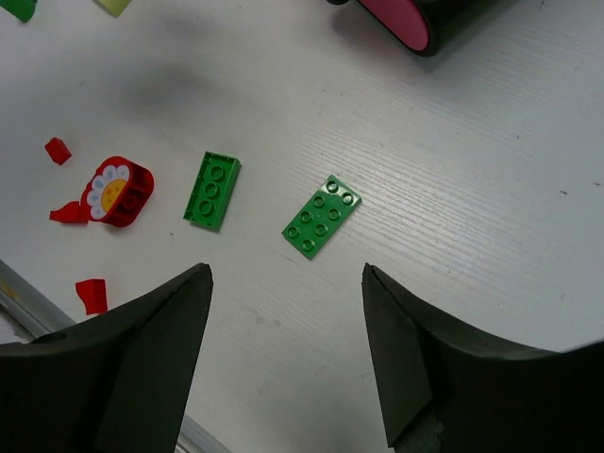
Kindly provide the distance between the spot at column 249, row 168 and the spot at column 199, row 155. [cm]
5.3 centimeters
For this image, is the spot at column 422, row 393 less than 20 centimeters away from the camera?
Yes
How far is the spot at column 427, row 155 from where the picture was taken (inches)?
11.4 inches
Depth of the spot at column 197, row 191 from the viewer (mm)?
328 millimeters
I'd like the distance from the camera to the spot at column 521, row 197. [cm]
26.9 centimeters
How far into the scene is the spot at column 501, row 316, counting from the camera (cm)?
26.0 centimeters
